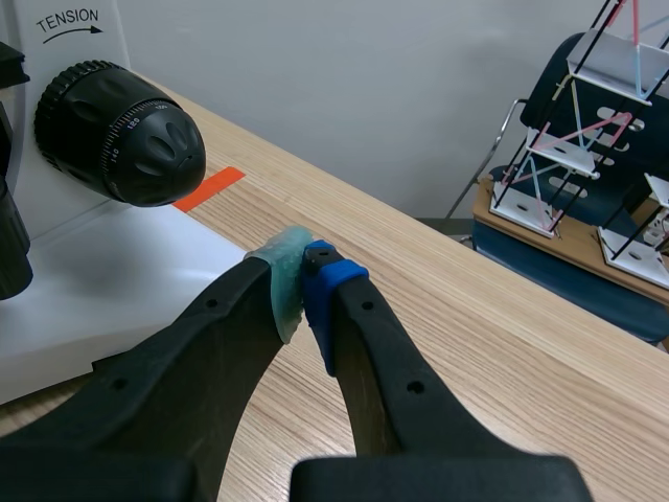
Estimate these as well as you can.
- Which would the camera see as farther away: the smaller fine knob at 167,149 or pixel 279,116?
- pixel 279,116
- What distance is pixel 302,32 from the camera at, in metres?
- 0.92 m
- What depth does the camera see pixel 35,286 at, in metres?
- 0.19 m
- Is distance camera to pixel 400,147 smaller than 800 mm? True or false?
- false
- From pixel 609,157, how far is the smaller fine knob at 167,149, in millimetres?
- 1067 mm
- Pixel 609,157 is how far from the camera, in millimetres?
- 951 mm
